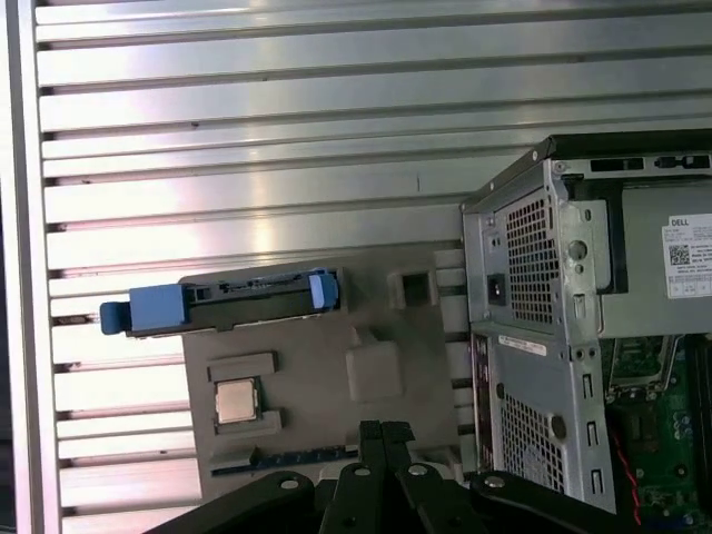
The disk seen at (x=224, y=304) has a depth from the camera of 222 mm.
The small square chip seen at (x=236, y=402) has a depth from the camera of 356 mm.
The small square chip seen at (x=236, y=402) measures 34 mm across.
